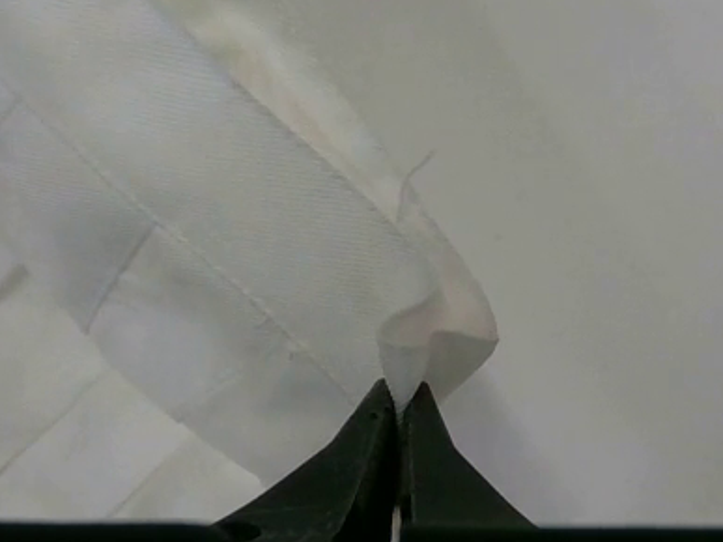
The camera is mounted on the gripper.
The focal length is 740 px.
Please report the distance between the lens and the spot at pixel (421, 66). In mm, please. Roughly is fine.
Roughly 327 millimeters from the viewpoint.
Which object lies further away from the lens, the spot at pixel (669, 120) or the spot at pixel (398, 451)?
Farther: the spot at pixel (669, 120)
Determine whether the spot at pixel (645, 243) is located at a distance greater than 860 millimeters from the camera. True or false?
False.
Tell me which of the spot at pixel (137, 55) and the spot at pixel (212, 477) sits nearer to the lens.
The spot at pixel (137, 55) is in front.
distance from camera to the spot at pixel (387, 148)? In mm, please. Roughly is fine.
I'd say 327 millimeters.
